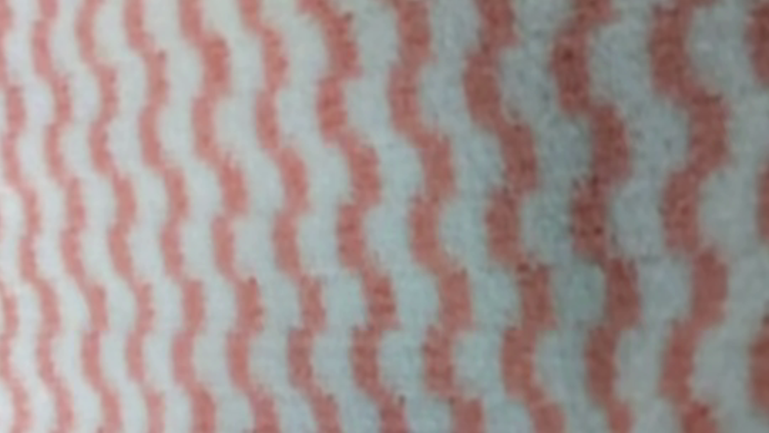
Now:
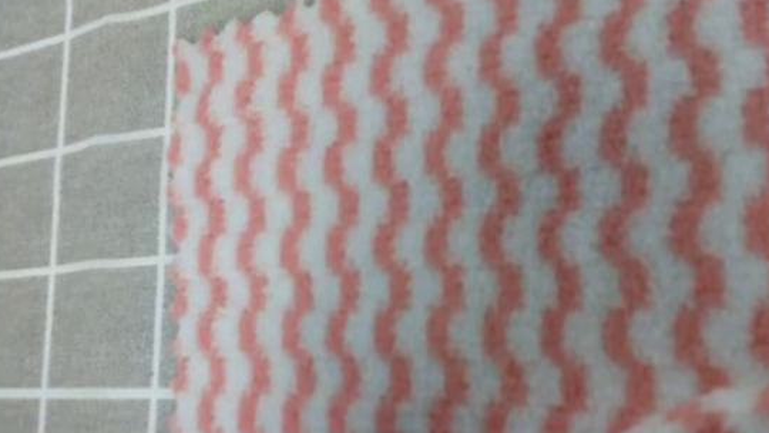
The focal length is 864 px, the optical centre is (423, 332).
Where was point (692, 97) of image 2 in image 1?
out of view
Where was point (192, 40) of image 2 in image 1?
out of view
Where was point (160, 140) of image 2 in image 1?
out of view
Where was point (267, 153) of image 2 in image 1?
out of view
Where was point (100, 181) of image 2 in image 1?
out of view
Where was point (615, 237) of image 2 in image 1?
out of view
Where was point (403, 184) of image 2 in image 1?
out of view
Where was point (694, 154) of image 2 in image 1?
out of view
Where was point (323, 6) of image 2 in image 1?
out of view
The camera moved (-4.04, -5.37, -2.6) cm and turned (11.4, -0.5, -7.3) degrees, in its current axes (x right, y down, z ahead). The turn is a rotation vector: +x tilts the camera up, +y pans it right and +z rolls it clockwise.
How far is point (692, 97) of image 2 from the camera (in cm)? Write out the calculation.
Match in image 1: out of view, so can't triangulate
Depth by eye ≈ 18.2 cm
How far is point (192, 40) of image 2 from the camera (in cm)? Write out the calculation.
Match in image 1: out of view, so can't triangulate
Depth by eye ≈ 25.4 cm
